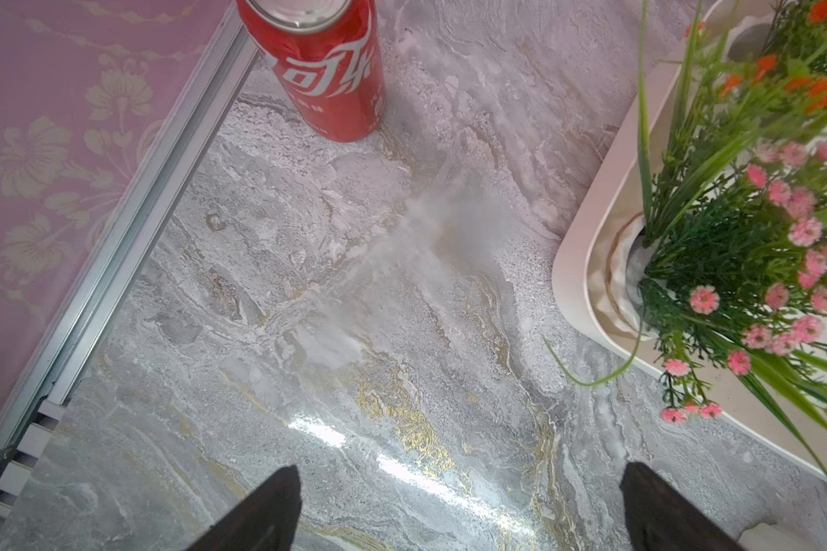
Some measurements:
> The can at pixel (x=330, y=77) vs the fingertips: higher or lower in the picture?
higher
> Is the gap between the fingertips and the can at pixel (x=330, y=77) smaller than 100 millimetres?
nope
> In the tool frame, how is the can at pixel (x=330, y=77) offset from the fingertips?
left by 68 millimetres, up by 103 millimetres, forward by 138 millimetres
